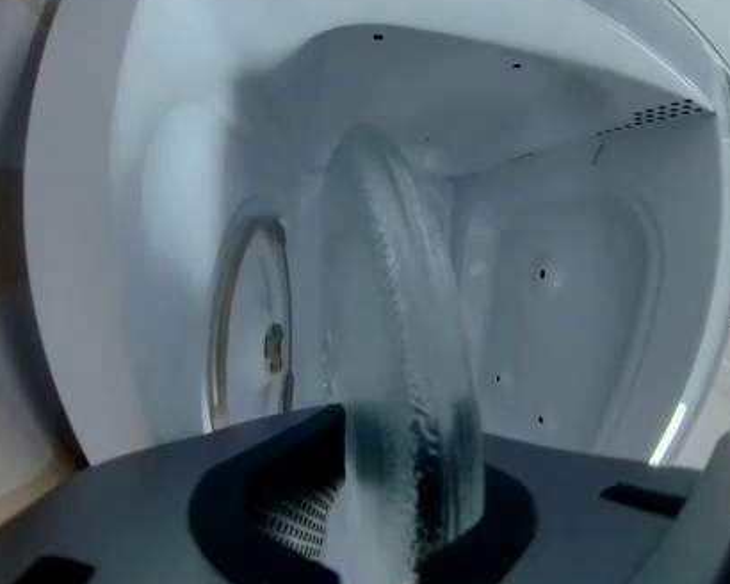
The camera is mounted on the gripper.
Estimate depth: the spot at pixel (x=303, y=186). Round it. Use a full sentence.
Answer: The image puts the spot at pixel (x=303, y=186) at a depth of 11 inches.
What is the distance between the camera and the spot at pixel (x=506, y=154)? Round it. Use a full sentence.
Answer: Seen from the camera, the spot at pixel (x=506, y=154) lies at a depth of 7 inches.
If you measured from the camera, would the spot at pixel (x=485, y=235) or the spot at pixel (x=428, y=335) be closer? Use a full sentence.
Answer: Of the two, the spot at pixel (x=485, y=235) and the spot at pixel (x=428, y=335), the one nearest the camera is the spot at pixel (x=428, y=335).
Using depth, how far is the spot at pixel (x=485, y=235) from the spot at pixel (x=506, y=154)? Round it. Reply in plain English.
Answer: Straight-line distance, the spot at pixel (x=485, y=235) to the spot at pixel (x=506, y=154): 4 inches.
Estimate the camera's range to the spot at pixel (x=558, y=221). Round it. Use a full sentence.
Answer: From the lens, the spot at pixel (x=558, y=221) is about 6 inches away.
